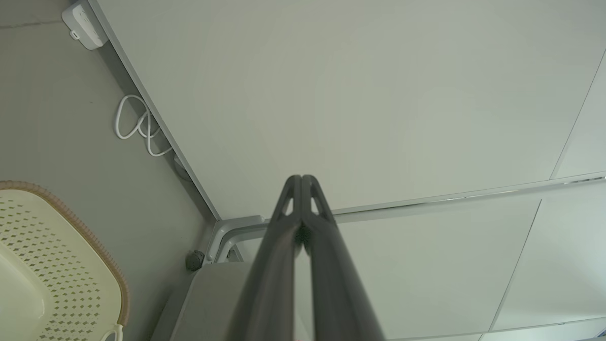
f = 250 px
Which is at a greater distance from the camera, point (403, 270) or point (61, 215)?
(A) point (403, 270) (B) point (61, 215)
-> (A) point (403, 270)
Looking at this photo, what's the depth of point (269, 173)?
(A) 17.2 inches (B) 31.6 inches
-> (B) 31.6 inches
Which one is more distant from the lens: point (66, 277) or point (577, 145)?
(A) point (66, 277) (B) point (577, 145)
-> (B) point (577, 145)
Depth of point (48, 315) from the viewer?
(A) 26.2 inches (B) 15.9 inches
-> (B) 15.9 inches
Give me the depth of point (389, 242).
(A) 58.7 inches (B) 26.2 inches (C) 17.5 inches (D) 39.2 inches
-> (D) 39.2 inches
